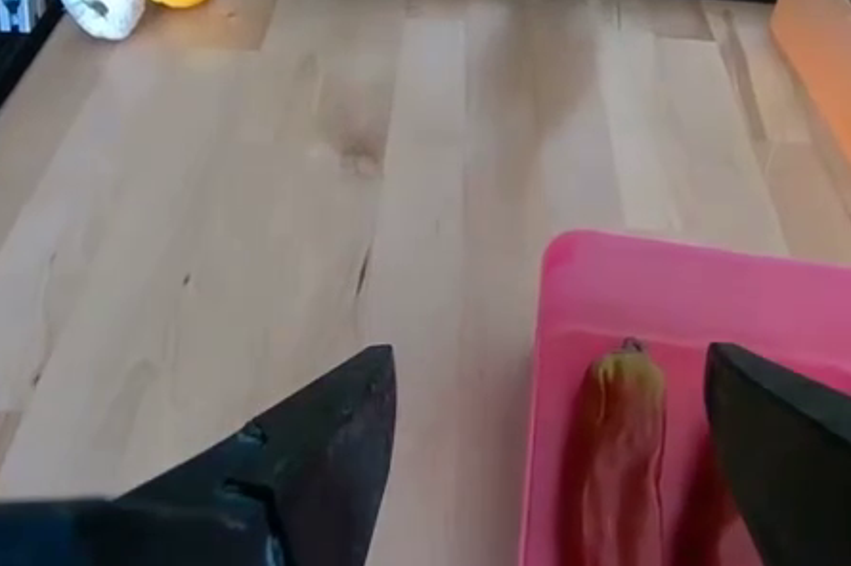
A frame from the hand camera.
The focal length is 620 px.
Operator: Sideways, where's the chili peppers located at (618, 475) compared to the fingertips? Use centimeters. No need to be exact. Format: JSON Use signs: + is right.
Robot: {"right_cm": 4}
